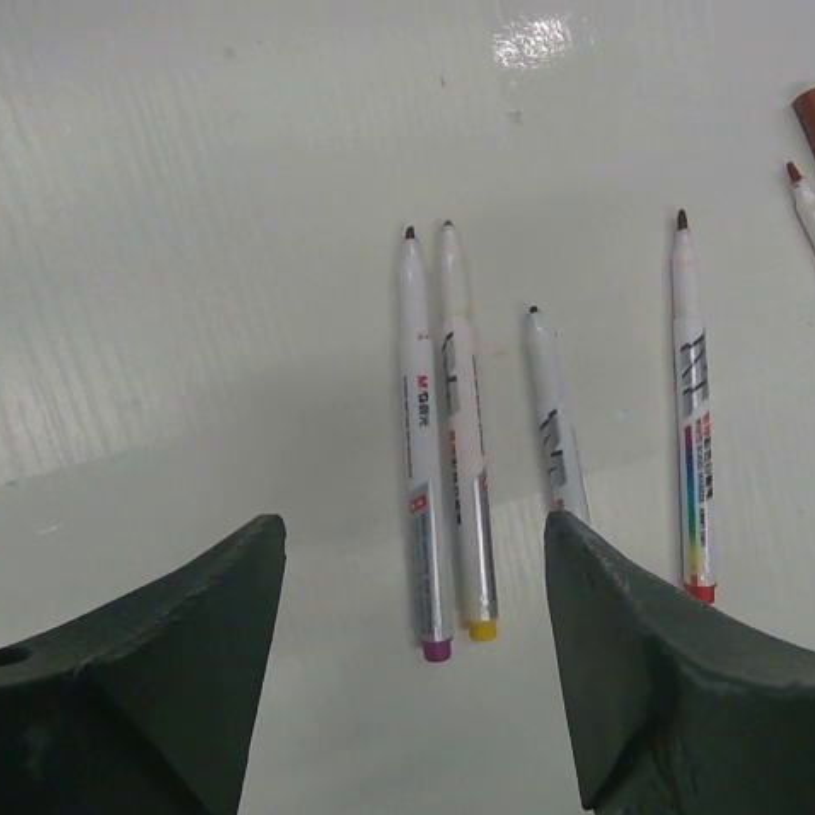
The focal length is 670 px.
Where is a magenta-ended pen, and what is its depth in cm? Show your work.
Location: (420, 461)
Endpoints: (413, 227), (434, 661)
Size in pixels = sqrt((434 - 413)**2 + (661 - 227)**2) = 435 px
Real size ~ 13.2 cm
Depth = focal length * real size / size in pixels = 670 * 13.2 / 435 = 20.3 cm
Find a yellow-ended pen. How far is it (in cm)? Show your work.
Location: (464, 444)
Endpoints: (448, 222), (481, 640)
Size in pixels = sqrt((481 - 448)**2 + (640 - 222)**2) = 419 px
Real size ~ 12.9 cm
Depth = focal length * real size / size in pixels = 670 * 12.9 / 419 = 20.6 cm
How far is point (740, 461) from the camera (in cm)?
23.7
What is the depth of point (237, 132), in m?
0.182
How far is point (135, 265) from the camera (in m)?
0.178
